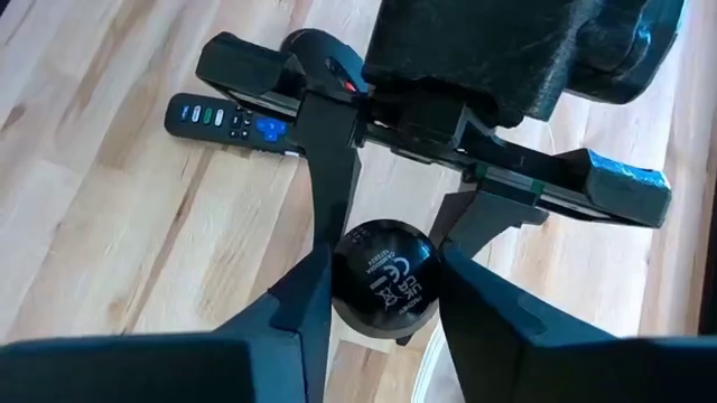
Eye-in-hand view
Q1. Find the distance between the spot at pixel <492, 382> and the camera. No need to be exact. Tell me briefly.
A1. Around 7cm.

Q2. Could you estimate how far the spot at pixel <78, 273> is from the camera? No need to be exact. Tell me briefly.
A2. 30cm, roughly.

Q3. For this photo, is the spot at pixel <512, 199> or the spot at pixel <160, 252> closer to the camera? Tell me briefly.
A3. That would be the spot at pixel <512, 199>.

